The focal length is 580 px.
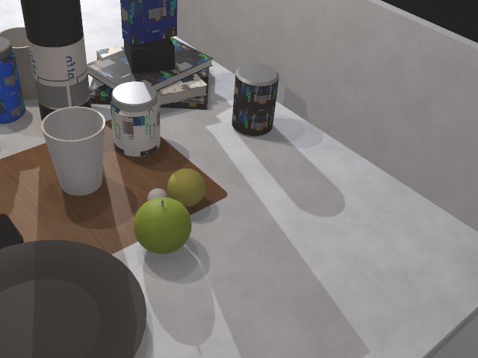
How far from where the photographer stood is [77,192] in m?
0.859

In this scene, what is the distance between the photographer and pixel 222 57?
1376 millimetres

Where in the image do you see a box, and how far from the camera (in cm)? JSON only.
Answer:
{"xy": [151, 56], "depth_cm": 103.5}

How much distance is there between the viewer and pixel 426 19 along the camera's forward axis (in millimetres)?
3496

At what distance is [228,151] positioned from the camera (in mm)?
979

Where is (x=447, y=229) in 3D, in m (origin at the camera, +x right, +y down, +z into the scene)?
(0.315, 0.076, 0.868)

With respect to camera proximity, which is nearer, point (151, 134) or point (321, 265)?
point (321, 265)

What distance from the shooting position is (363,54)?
41.21 inches

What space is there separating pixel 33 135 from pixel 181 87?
272 millimetres

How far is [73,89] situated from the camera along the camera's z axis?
953 millimetres

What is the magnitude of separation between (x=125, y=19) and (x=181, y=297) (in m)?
0.525

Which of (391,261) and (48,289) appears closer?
(48,289)

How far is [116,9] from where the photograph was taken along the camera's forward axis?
1.384m

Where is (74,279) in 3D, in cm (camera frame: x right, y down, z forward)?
(-21.0, 12.8, 73.5)

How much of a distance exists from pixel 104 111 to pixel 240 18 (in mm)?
409

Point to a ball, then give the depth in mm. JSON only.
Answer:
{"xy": [186, 186], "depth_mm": 826}

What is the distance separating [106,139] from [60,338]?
40.2cm

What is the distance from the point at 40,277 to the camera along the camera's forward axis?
735mm

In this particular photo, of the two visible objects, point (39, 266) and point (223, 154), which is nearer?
point (39, 266)
